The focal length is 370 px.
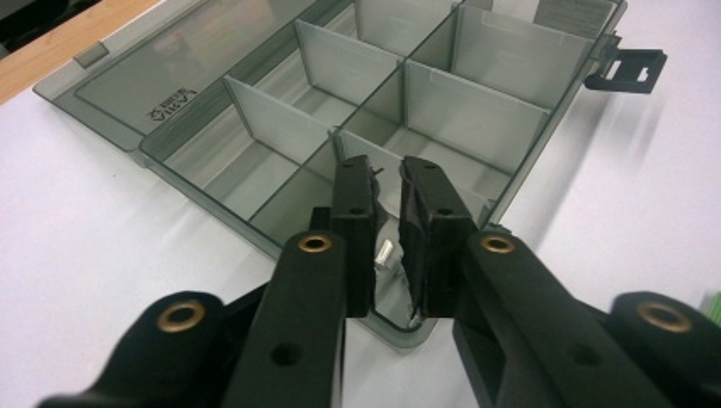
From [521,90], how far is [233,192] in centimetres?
15.6

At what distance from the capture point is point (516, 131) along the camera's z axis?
151 millimetres

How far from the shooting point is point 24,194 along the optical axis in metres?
0.194

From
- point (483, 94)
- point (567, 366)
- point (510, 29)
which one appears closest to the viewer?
point (567, 366)

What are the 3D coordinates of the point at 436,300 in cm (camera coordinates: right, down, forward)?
(1.8, 2.3, 8.7)

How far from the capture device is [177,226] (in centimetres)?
17.4

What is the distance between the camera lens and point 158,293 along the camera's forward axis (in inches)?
6.15

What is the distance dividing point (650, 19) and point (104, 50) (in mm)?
350

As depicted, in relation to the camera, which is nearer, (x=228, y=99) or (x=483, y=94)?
(x=483, y=94)

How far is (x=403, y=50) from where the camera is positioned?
0.721 feet

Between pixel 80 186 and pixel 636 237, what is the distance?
0.266 meters

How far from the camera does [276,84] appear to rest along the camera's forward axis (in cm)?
21.9

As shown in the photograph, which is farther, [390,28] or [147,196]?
[390,28]

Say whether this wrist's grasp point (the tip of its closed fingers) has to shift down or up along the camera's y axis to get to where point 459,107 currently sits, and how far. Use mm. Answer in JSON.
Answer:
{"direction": "up", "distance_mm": 37}

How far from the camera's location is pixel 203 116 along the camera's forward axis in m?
0.168

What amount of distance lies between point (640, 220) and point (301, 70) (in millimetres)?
190

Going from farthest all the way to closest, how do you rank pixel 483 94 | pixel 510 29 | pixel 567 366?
pixel 510 29
pixel 483 94
pixel 567 366

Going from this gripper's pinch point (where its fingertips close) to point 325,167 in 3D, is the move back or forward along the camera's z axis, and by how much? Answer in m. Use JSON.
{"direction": "forward", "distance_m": 0.040}

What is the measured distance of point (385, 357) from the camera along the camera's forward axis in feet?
0.441

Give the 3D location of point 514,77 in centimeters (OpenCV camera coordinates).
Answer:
(7.9, -6.5, 18.9)

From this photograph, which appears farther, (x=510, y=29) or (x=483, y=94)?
(x=510, y=29)

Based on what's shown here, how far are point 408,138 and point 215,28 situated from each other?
173mm

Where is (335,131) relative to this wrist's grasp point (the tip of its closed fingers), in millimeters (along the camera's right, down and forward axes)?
(-14, -23, 32)

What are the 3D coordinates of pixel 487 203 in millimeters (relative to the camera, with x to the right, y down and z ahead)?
(38, 0, 111)

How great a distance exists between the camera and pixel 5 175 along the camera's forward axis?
0.662 ft

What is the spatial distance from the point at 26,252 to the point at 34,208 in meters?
0.027

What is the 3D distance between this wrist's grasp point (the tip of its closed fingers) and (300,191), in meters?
0.042
